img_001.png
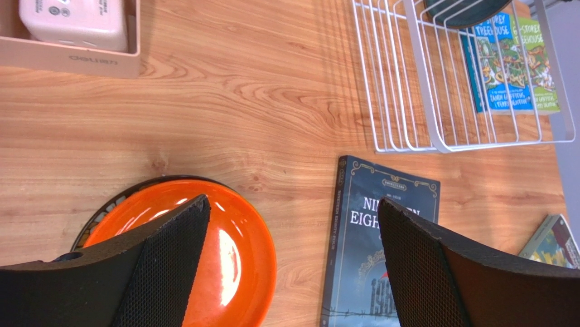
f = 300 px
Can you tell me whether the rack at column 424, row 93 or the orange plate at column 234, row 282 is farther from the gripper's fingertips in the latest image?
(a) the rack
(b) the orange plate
(a) the rack
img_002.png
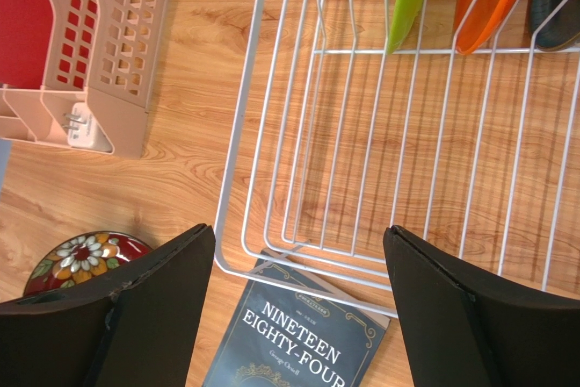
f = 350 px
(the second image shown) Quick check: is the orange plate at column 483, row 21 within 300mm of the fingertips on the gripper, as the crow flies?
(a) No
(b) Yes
(b) Yes
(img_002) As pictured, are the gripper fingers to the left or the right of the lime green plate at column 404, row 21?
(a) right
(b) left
(b) left
